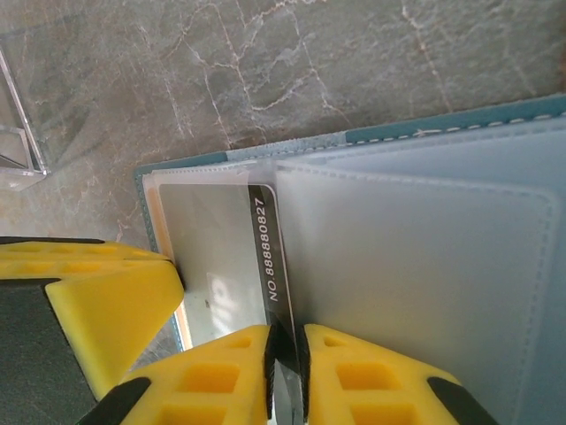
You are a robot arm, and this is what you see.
| the shiny grey card at (x=212, y=248) rearward offset from the card holder at (x=442, y=127) (centimetres) | 5 |
| the spot at (x=299, y=258) or the spot at (x=76, y=96) nearer camera | spot at (x=299, y=258) |
| the spot at (x=55, y=216) or the spot at (x=487, y=320) nearer camera | spot at (x=487, y=320) |
| the spot at (x=99, y=264) vs the spot at (x=412, y=245) closest | spot at (x=412, y=245) |
